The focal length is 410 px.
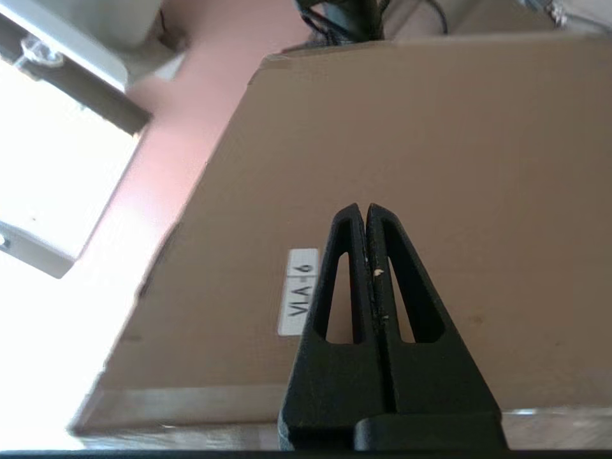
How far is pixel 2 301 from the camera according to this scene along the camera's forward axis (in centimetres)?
182.9

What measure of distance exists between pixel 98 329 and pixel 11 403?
0.471 metres

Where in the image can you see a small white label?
[301,291]

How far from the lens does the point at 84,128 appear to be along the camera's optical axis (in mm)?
1453

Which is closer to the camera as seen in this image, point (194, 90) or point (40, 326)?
point (194, 90)

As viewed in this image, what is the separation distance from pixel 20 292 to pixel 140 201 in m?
0.736

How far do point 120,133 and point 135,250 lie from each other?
49.2cm

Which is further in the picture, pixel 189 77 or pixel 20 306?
pixel 20 306

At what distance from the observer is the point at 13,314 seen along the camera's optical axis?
185.8 cm

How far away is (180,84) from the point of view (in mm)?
1358

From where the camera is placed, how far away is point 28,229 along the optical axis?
167.3 centimetres

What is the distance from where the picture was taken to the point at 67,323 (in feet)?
6.248

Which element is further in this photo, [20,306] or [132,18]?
[20,306]

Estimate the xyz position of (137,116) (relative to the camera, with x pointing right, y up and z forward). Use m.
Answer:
(-0.558, 0.376, 1.396)

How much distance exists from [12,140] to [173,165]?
56.0 centimetres

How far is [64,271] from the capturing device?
172.2cm

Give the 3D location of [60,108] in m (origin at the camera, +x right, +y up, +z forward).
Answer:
(-0.820, 0.407, 1.420)

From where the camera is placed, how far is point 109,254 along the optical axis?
1.720 m
